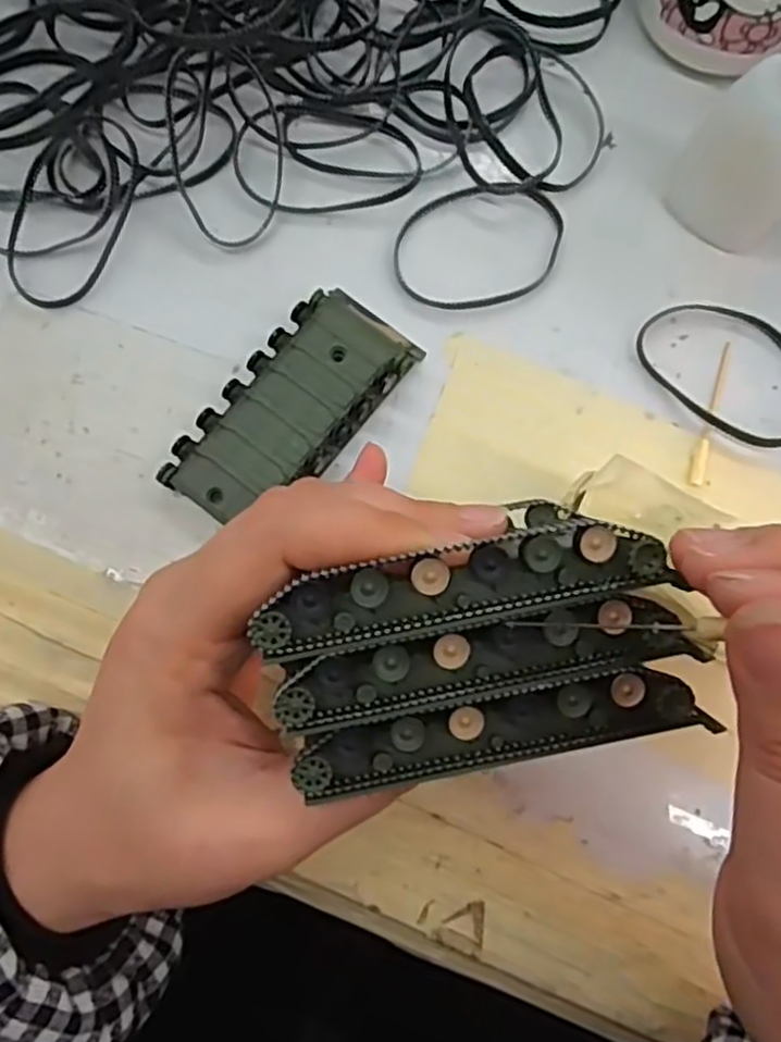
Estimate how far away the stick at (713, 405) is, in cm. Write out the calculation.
Endpoints: (724, 344), (694, 487)
True size ≈ 5.4 cm
Size in pixels = √((724 − 694)² + (487 − 344)²) = 146 px
Focal length ≈ 760 px
Distance = focal length × true size ÷ size in pixels = 760 × 5.4 ÷ 146 = 28.1 cm
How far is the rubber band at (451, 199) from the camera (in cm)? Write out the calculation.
Endpoints: (393, 248), (560, 248)
True size ≈ 6.4 cm
Size in pixels = 560 − 393 = 167 px
Distance = focal length × true size ÷ size in pixels = 760 × 6.4 ÷ 167 = 29.1 cm
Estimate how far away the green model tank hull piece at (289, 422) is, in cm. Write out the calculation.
Endpoints: (375, 315), (202, 509)
True size ≈ 9.3 cm
Size in pixels = √((375 − 202)² + (509 − 315)²) = 260 px
Distance = focal length × true size ÷ size in pixels = 760 × 9.3 ÷ 260 = 27.2 cm
